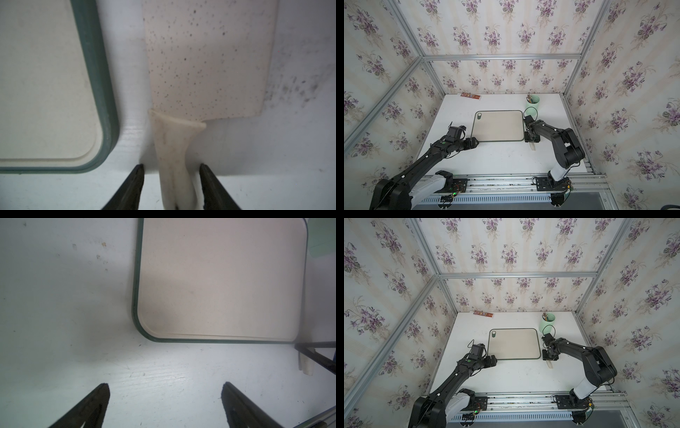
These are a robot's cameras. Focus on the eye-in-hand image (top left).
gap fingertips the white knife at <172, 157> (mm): 26
